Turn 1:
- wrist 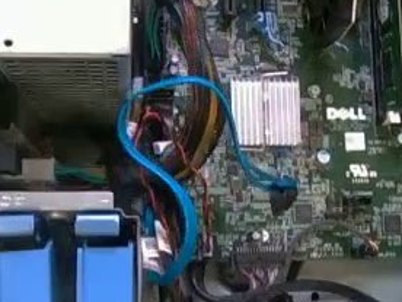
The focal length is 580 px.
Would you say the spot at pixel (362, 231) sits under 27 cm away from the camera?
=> No.
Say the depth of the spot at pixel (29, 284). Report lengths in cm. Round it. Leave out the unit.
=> 21
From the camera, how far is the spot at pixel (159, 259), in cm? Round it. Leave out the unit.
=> 29
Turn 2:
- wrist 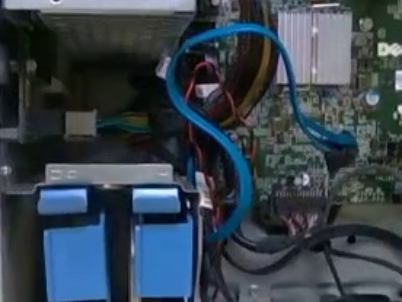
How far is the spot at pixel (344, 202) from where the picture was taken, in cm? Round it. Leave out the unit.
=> 35
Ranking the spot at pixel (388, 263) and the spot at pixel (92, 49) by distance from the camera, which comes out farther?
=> spot at pixel (388, 263)
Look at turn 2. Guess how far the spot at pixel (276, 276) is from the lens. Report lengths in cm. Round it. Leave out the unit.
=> 36
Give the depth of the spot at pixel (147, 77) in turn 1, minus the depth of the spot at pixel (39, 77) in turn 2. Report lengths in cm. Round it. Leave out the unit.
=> 13
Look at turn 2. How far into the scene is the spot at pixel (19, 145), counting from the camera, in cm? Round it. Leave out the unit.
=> 20
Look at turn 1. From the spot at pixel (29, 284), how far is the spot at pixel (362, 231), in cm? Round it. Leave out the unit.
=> 22
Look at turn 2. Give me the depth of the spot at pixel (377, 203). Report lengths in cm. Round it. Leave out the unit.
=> 36
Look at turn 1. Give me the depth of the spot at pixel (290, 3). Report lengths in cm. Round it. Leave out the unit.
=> 38
